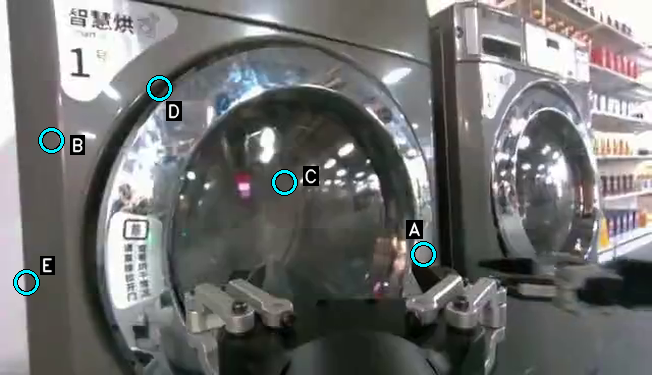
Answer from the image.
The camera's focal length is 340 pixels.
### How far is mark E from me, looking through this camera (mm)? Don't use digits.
three hundred sixty-four millimetres

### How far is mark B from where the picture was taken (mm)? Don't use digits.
three hundred fifty-five millimetres

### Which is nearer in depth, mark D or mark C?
mark D

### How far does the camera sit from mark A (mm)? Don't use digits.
six hundred thirty-four millimetres

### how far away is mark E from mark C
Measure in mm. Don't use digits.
three hundred twenty-seven millimetres

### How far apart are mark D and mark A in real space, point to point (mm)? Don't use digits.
five hundred nine millimetres

